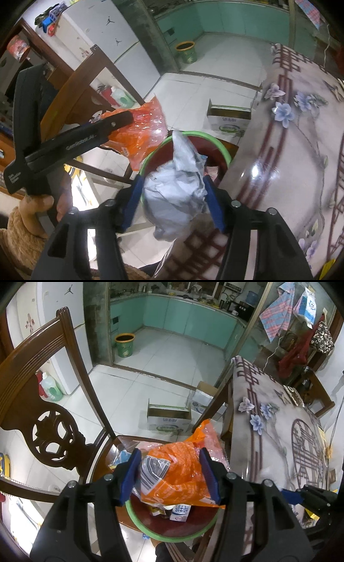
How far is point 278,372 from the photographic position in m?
0.87

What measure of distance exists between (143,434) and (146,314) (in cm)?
226.3

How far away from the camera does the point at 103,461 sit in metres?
0.50

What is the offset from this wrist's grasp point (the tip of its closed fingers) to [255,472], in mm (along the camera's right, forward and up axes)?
(197, 111, -93)

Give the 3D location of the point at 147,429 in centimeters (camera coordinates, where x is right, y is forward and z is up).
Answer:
(-19.5, 106.3, -10.1)

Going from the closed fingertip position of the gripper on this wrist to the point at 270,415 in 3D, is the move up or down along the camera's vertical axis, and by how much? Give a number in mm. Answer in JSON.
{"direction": "up", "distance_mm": 38}

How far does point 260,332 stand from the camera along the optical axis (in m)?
0.69

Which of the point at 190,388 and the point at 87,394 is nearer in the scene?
the point at 87,394

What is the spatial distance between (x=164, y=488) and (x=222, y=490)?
5.0cm

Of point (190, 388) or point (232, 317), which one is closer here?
point (190, 388)

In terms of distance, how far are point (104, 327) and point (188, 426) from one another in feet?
4.17

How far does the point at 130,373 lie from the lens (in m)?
1.38

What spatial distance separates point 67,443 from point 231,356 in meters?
1.24

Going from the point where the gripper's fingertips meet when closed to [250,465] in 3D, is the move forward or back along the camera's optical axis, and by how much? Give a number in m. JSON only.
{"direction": "forward", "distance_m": 0.119}

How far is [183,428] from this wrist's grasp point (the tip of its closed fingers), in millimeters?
932

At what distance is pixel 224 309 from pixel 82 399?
104.74 inches

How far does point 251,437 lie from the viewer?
291mm

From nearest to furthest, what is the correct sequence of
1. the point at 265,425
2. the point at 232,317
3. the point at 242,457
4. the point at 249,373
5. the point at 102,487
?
the point at 102,487 < the point at 242,457 < the point at 265,425 < the point at 249,373 < the point at 232,317

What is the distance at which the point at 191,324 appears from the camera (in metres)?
1.93

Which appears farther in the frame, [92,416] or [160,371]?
[160,371]

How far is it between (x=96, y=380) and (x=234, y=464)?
147.2 centimetres

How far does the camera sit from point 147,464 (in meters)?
0.10

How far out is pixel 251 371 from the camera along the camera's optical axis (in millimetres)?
482

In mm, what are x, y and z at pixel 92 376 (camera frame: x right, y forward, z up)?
(-894, 1277, 468)

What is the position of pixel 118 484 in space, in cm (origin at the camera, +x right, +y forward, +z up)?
(-3.3, 7.0, -4.2)

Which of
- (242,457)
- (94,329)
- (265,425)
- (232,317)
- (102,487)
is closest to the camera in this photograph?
(102,487)

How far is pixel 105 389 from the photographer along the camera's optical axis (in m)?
1.21
